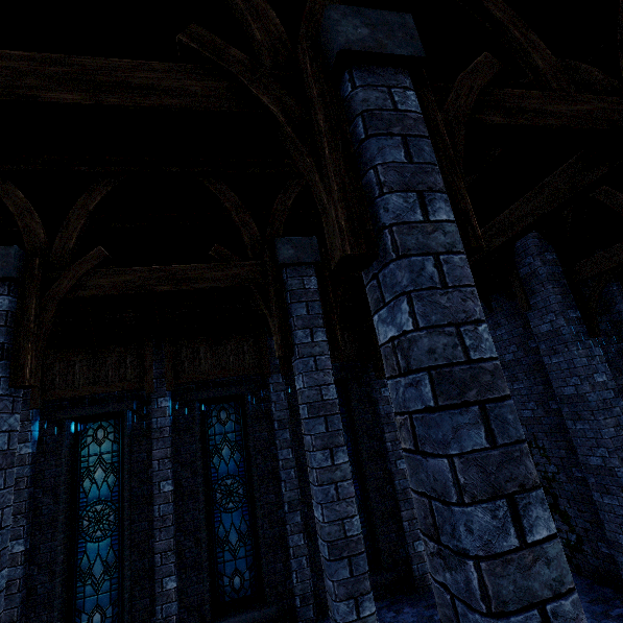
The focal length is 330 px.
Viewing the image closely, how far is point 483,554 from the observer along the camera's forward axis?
1.44m

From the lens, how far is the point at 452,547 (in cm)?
154

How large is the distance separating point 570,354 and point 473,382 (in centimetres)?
779

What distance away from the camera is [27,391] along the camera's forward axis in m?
7.80

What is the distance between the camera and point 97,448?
26.8 feet

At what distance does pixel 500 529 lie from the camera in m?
1.48

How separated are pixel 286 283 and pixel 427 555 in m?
3.79

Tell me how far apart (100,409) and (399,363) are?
8702 mm

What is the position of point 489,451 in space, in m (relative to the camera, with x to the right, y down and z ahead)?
(0.83, 0.66, 1.58)

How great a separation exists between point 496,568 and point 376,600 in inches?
360

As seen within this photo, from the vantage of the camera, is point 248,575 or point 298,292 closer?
point 298,292

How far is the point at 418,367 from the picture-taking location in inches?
67.3

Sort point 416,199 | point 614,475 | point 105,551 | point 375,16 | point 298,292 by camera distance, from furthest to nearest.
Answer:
point 105,551, point 614,475, point 298,292, point 375,16, point 416,199

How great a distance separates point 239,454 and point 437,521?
811cm

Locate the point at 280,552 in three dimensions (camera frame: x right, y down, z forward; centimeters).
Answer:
(-77, 589, 813)

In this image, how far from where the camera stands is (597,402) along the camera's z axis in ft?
23.9

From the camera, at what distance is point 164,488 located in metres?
7.79

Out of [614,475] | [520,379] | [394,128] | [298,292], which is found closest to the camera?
[394,128]

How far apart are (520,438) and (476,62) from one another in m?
2.96

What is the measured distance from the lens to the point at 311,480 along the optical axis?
4.40 m

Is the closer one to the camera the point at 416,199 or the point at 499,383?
the point at 499,383

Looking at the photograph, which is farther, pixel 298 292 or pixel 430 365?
pixel 298 292

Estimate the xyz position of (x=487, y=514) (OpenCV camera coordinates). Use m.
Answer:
(0.77, 0.89, 1.49)
